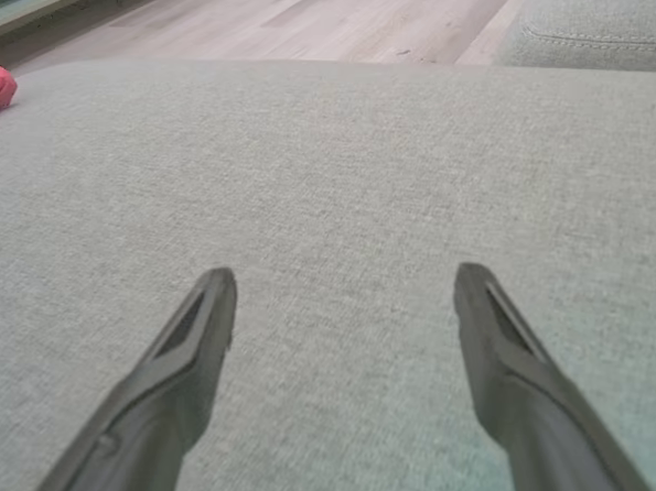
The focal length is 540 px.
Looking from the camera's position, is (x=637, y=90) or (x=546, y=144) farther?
(x=637, y=90)

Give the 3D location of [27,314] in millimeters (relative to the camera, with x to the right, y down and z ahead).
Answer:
(-108, 25, 196)

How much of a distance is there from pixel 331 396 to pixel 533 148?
13.5 centimetres

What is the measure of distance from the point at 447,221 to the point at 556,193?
0.040 metres

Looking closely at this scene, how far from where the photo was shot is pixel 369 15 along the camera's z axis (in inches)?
63.16

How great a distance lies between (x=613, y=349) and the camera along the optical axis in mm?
134

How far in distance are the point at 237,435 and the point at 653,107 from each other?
8.61 inches

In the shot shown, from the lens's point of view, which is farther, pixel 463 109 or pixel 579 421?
pixel 463 109

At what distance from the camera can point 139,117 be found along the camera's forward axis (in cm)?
32.7

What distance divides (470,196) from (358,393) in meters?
0.090

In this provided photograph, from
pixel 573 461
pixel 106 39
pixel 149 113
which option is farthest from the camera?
pixel 106 39

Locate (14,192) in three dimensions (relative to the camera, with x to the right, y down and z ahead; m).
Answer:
(-0.159, -0.027, 0.277)

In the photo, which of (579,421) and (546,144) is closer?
(579,421)

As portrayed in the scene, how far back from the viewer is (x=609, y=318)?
142mm

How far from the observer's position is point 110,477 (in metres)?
0.066

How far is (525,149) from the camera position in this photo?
215mm

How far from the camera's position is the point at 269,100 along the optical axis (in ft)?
1.019

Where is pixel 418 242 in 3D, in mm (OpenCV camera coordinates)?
(30, -1, 180)

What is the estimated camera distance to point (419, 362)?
144 millimetres

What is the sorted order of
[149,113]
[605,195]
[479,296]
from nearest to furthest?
[479,296] → [605,195] → [149,113]

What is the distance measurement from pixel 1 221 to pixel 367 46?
1.295 metres

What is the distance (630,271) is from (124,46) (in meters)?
1.949

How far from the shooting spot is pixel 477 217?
185 millimetres
